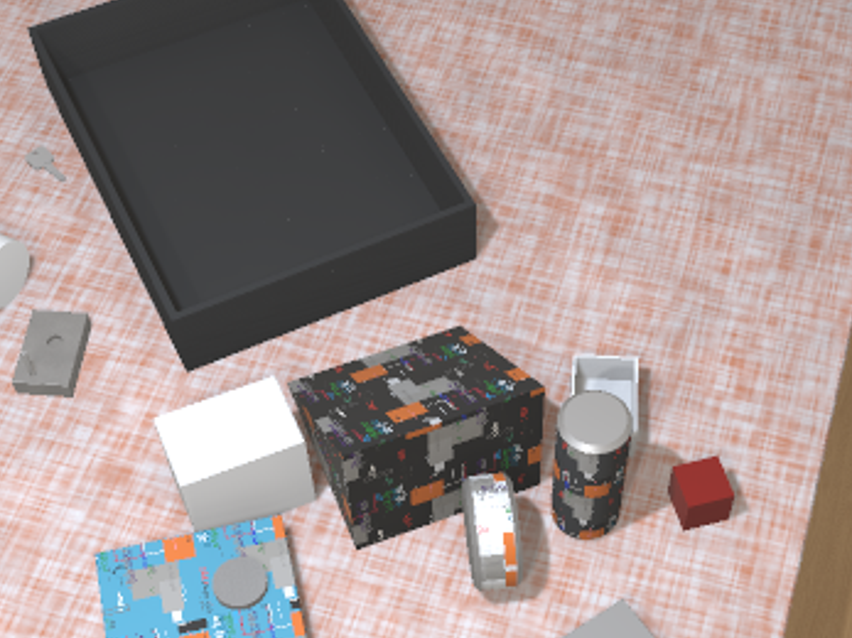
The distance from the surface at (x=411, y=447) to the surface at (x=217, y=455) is 14.4 centimeters.
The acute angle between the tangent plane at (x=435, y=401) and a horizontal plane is 40 degrees.
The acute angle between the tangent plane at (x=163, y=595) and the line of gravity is 90 degrees.
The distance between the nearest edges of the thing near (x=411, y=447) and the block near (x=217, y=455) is 1.4 centimeters.
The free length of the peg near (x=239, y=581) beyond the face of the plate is 0.7 centimeters.
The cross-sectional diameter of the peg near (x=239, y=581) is 4.0 centimeters.
